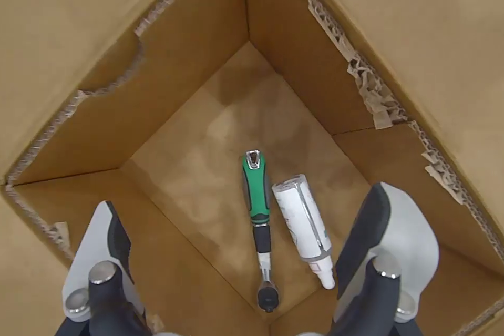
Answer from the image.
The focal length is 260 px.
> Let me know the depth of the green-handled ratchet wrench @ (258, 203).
29.0 cm
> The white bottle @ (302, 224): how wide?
3.7 cm
